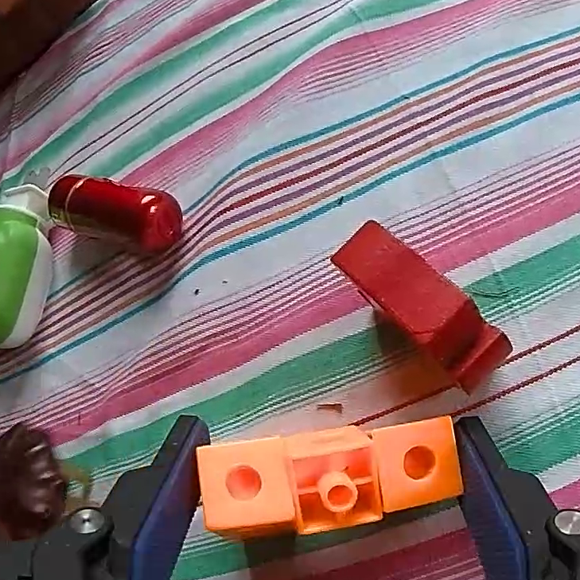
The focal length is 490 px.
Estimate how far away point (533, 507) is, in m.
0.08
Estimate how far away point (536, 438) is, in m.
0.12
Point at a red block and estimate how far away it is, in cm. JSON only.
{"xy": [422, 305], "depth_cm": 10.9}
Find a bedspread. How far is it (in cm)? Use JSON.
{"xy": [570, 74], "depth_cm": 14.6}
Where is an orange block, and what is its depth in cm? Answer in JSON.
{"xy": [331, 484], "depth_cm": 9.8}
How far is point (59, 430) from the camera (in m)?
0.17
